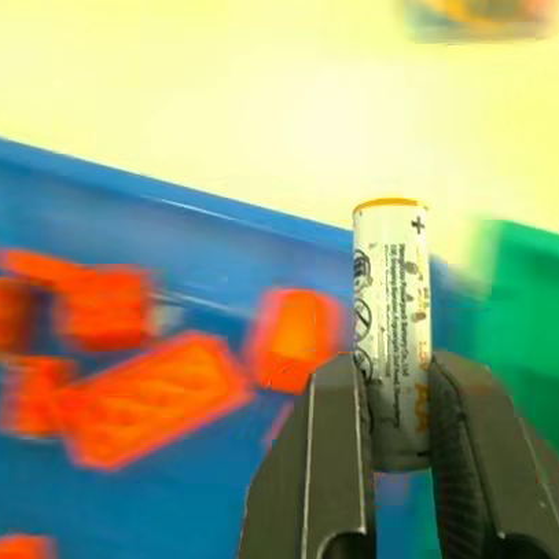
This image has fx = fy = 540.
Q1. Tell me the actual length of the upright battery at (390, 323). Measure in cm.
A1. 4.7

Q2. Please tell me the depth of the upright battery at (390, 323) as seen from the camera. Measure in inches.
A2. 3.6

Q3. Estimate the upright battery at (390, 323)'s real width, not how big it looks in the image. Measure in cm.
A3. 1.3

